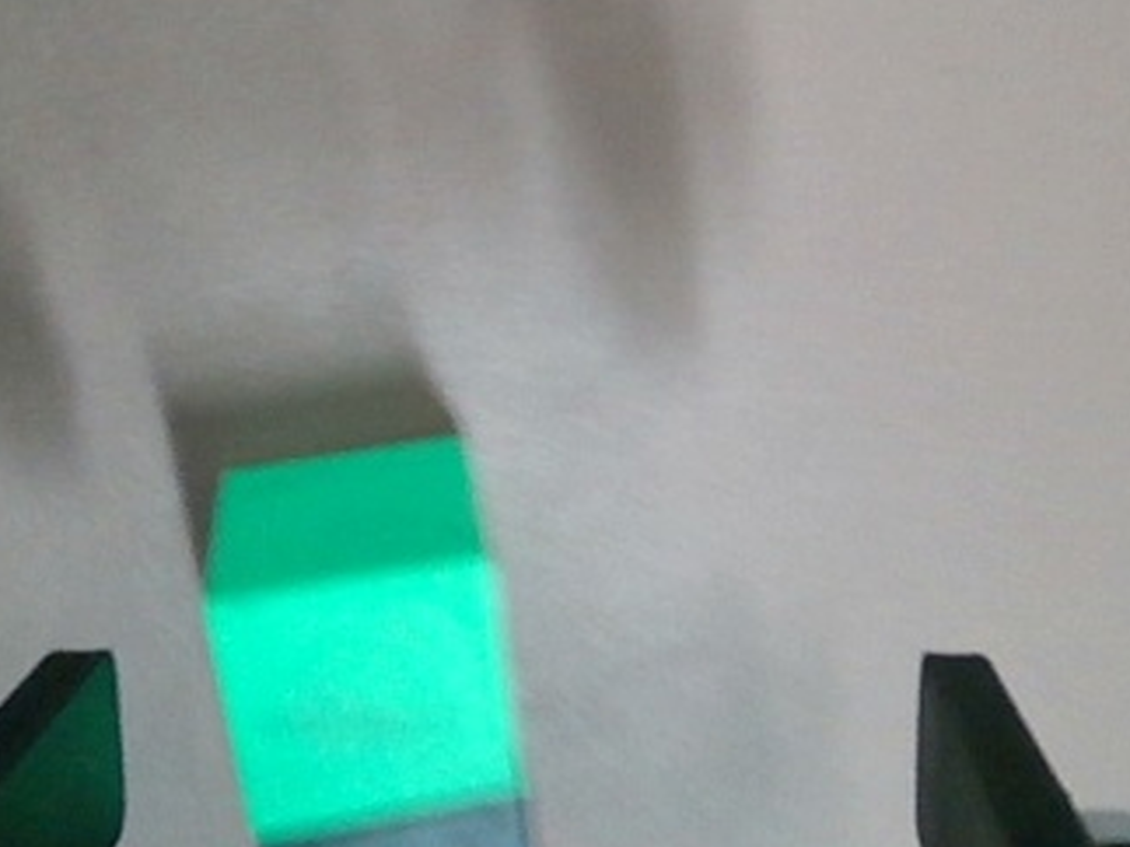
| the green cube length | 46 mm |
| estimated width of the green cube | 32 mm |
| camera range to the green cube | 151 mm |
